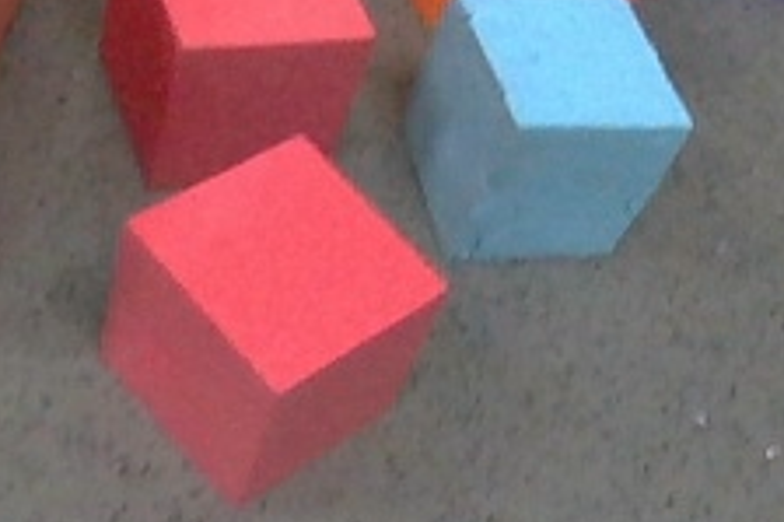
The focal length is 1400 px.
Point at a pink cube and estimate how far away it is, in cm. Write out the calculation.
Location: (271, 313)
Edge pixels: (152, 409), (377, 214)
Size in the image = sqrt((377 - 152)**2 + (409 - 214)**2) = 298 px
Physical size ~ 7.8 cm
Depth = focal length * physical size / size in the image = 1400 * 7.8 / 298 = 36.6 cm
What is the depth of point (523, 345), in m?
0.429
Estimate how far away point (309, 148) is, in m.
0.367
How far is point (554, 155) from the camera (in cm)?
40.5
